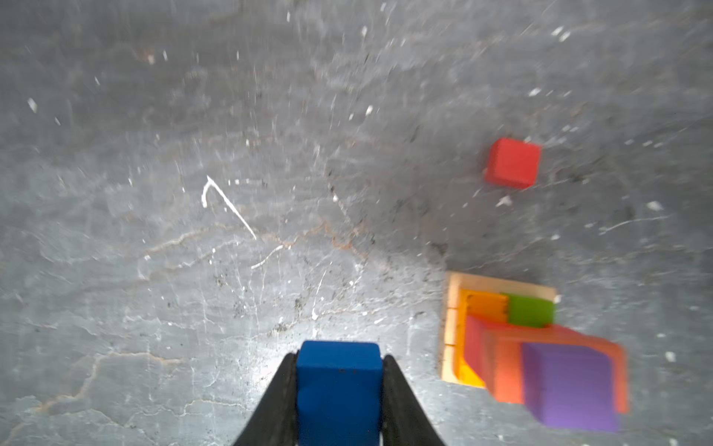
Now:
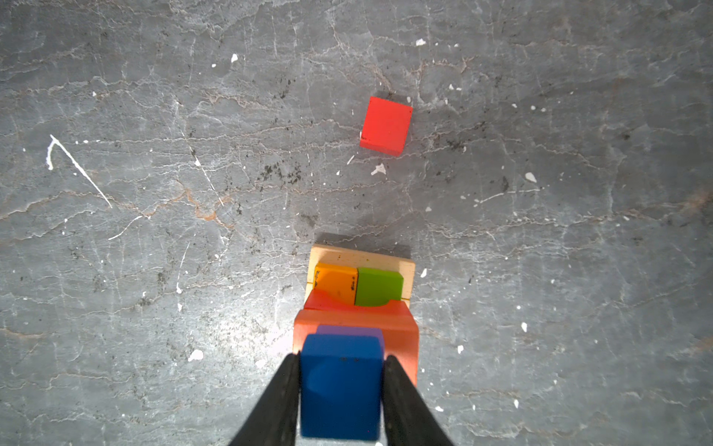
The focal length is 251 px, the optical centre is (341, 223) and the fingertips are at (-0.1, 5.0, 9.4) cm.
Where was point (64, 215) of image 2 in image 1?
[213, 245]
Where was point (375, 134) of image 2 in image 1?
[506, 169]
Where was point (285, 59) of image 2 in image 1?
[414, 109]
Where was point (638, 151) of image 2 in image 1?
out of view
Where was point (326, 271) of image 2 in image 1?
[476, 296]
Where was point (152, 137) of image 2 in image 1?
[295, 177]
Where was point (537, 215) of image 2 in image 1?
[666, 242]
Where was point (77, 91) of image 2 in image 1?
[233, 141]
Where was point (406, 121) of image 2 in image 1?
[535, 157]
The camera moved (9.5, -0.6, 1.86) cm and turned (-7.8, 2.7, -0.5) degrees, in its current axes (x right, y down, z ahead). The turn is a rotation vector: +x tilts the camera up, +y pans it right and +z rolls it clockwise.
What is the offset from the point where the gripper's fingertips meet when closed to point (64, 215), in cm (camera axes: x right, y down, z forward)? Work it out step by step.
Same point in image 1: (213, 245)
Lens distortion: small
Corrected for the turn = (213, 245) rotated by (7.8, -2.7, 0.5) degrees = (198, 210)
Parallax in x = 198 - 64 = 134 px
Pixels from centre = 198 - 341 = -143 px
Depth = (focal length * move right - pixels from centre * move ahead) / parallax = (251 * 9.5 - (-143) * 1.86) / 134 = (2384.5 - (-265.98)) / 134 = 2650.48 / 134 = 19.8 cm
Right of the camera = (x - centre x) * depth / focal length = (64 - 341) * 19.8 / 251 = -21.9 cm
Down from the camera = (y - centre y) * depth / focal length = (215 - 223) * 19.8 / 251 = -0.6 cm
Offset = (right, down, depth) - fingertips = (-21.9, -0.6, 19.8) - (-0.1, 5.0, 9.4) = (-21.8, -5.6, 10.4) cm
Between the fingers? no
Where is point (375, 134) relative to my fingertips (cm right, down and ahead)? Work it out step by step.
Same point in image 1: (506, 169)
Lens distortion: small
Corrected for the turn = (506, 169) rotated by (7.8, -2.7, 0.5) degrees = (496, 136)
Parallax in x = 496 - 375 = 121 px
Pixels from centre = 496 - 341 = 155 px
Depth = (focal length * move right - pixels from centre * move ahead) / parallax = (251 * 9.5 - 155 * 1.86) / 121 = (2384.5 - 288.3) / 121 = 2096.2 / 121 = 17.3 cm
Right of the camera ~ 2.4 cm
Down from the camera ~ -5.8 cm
Offset = (right, down, depth) - fingertips = (2.4, -5.8, 17.3) - (-0.1, 5.0, 9.4) = (2.5, -10.8, 7.9) cm
Between the fingers? no
